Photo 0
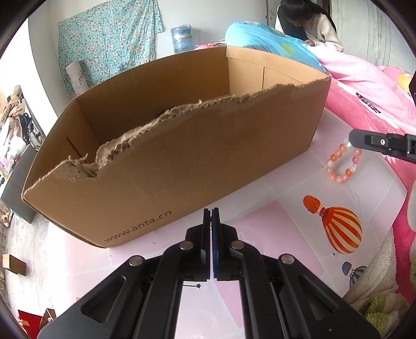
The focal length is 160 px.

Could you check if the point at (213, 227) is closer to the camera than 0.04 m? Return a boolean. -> false
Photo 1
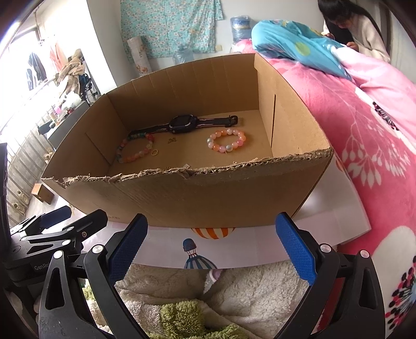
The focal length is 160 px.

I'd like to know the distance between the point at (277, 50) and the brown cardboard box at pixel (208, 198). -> Around 0.555 m.
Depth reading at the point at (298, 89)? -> It's about 0.290 m away.
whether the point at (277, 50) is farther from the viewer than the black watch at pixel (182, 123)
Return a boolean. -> true
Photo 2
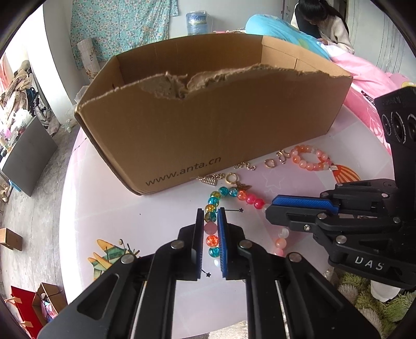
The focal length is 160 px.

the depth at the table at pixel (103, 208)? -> 0.154 m from the camera.
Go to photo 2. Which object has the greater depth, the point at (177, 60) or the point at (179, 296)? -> It's the point at (177, 60).
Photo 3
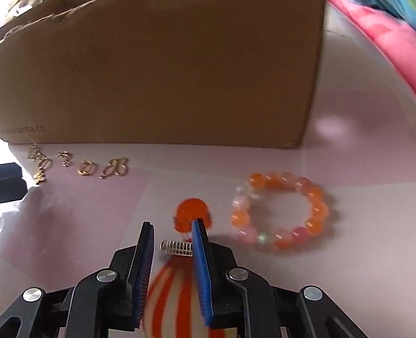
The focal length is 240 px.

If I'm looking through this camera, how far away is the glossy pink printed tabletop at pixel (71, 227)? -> I'd estimate 0.136 m.
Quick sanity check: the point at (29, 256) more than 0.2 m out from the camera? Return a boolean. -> false
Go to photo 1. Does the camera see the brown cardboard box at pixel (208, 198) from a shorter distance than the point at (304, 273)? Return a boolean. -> false
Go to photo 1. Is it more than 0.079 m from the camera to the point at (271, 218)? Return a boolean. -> true
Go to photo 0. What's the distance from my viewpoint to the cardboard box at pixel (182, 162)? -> The camera is 0.101 m from the cardboard box at pixel (182, 162).
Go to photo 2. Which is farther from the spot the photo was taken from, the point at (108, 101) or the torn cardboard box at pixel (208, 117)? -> I think the torn cardboard box at pixel (208, 117).
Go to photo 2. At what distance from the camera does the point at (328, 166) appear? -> Maybe 0.170 m.
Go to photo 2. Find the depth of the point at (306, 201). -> Depth: 0.118 m.
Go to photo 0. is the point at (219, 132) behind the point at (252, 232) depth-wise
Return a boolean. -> false
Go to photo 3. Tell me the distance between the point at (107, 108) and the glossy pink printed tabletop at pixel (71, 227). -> Somewhere around 0.082 m.
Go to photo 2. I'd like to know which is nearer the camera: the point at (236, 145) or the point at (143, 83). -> The point at (143, 83) is the nearer one.
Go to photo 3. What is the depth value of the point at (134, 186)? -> It's roughly 0.153 m from the lens.
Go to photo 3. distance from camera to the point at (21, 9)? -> 1.115 m.
